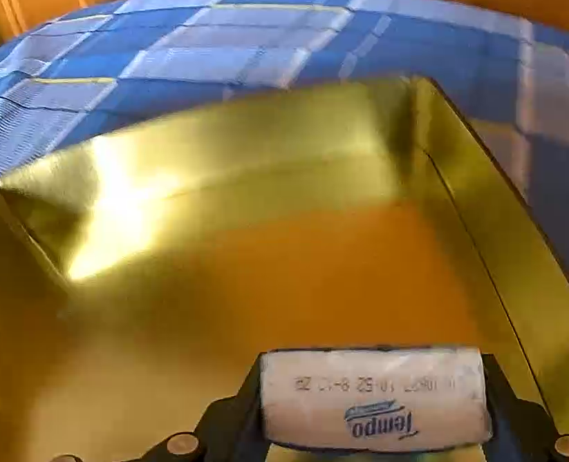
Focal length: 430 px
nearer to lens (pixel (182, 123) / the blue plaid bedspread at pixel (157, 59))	Pixel (182, 123)
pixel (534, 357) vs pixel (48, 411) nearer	Pixel (534, 357)
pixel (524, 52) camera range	299 mm
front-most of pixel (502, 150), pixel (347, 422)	Pixel (347, 422)
